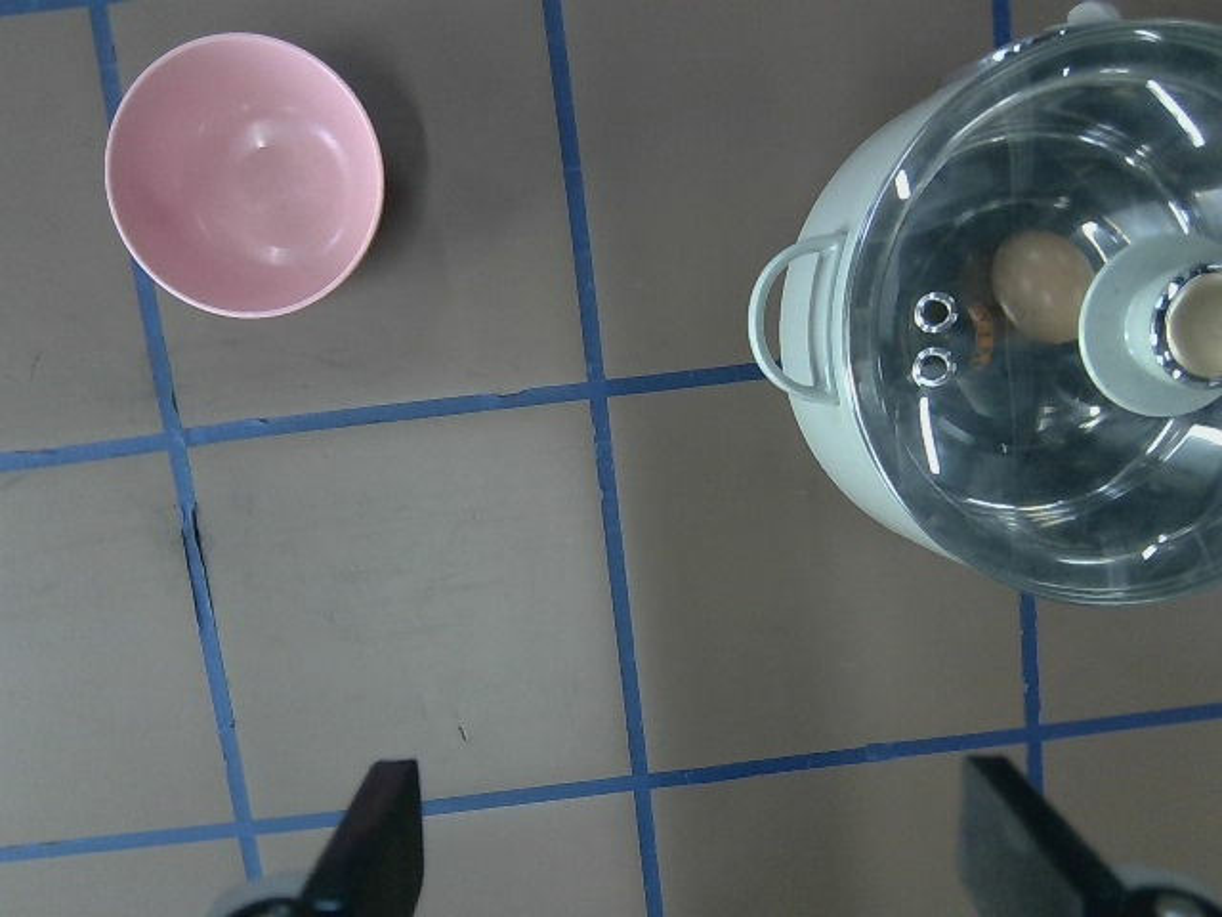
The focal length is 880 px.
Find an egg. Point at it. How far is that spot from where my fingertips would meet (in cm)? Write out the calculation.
Where the fingertips would meet: pixel (684, 779), depth ~ 16.0 cm
Egg: pixel (1041, 272), depth ~ 42.1 cm
Ahead = object depth - fingertip depth = 42.1 - 16.0 = 26.1 cm
Right of the fingertips ~ 19.0 cm
Down from the fingertips ~ -14.7 cm
Distance = sqrt(ahead**2 + right**2 + down**2) = sqrt(26.1**2 + 19.0**2 + (-14.7)**2) = 35.5 cm
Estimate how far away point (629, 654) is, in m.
0.523
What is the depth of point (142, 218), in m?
0.441
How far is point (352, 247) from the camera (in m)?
0.459
